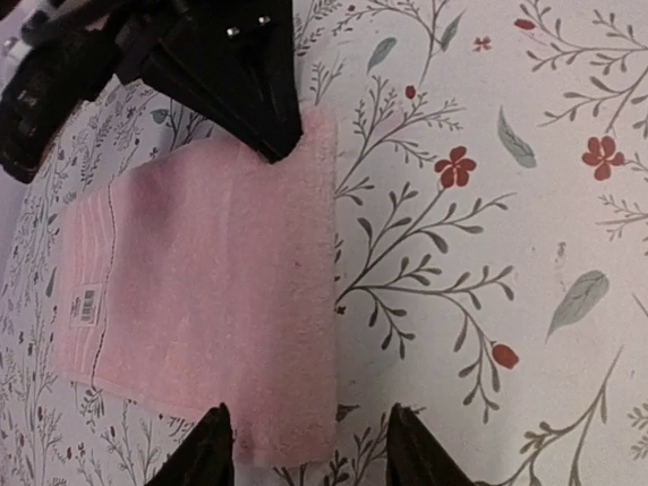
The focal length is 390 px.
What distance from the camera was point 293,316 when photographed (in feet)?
0.544

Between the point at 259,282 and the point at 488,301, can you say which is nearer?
the point at 488,301

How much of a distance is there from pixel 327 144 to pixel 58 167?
1.298 ft

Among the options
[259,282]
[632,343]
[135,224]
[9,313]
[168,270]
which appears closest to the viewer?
[632,343]

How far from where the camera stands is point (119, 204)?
25.4 centimetres

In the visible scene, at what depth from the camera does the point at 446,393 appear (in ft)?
0.431

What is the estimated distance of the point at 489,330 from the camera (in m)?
0.130

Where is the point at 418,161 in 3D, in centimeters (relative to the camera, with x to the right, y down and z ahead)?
(4.1, -3.5, 16.3)

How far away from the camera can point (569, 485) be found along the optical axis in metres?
0.099

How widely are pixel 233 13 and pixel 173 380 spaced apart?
0.186 metres

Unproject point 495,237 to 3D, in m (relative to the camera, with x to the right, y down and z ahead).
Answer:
(0.066, -0.002, 0.138)

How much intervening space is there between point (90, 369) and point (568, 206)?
30.5 centimetres

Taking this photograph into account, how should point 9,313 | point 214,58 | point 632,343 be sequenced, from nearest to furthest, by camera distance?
point 632,343 < point 214,58 < point 9,313

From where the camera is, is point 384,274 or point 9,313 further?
point 9,313

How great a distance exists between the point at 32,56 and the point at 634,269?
21.0cm

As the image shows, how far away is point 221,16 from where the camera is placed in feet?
0.451

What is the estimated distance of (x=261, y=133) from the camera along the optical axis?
16.5 cm

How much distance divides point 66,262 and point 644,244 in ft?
1.308

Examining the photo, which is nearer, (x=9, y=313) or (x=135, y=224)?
(x=135, y=224)

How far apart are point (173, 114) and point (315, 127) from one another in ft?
0.497

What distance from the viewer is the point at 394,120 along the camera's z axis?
0.175 metres

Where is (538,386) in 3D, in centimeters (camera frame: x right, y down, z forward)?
(7.6, 5.1, 11.6)

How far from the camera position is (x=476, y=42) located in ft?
0.534
